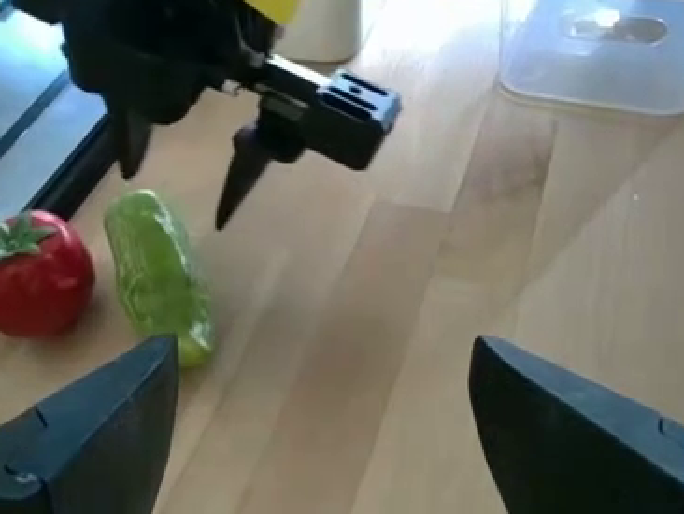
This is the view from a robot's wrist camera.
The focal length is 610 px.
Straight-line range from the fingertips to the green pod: 0.226 m.
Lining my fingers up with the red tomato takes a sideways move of 0.133 m left.
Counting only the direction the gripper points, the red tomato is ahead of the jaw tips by 0.195 m.
